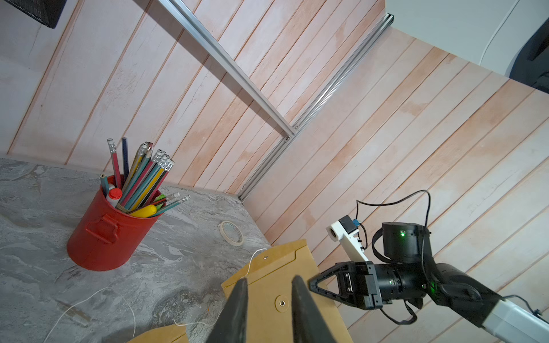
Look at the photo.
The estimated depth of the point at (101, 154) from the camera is 18 in.
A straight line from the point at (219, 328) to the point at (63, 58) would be 19 in long.
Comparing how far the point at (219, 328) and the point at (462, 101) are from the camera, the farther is the point at (462, 101).
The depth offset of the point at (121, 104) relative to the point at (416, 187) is -9 in.
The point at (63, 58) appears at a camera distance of 13 in.
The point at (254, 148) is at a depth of 32 in.
